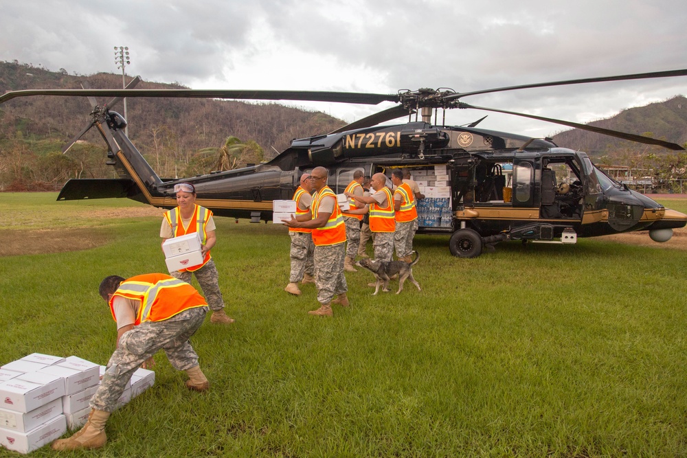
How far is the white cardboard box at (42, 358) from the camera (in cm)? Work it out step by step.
Endpoints: (20, 358), (64, 358)
Real size ≈ 37.0 cm
Size in pixels = 64 − 20 = 44 px
Focal length ≈ 410 px
Depth = focal length × real size / size in pixels = 410 × 37.0 / 44 = 344.8 cm
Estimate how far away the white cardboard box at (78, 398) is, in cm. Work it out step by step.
Endpoints: (62, 401), (97, 388)
Real size ≈ 29.0 cm
Size in pixels = √((97 − 62)² + (401 − 388)²) = 37 px
Depth = focal length × real size / size in pixels = 410 × 29.0 / 37 = 321.4 cm
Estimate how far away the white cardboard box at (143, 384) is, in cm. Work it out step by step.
Endpoints: (139, 368), (139, 394)
Real size ≈ 23.3 cm
Size in pixels = 394 − 368 = 26 px
Depth = focal length × real size / size in pixels = 410 × 23.3 / 26 = 367.4 cm
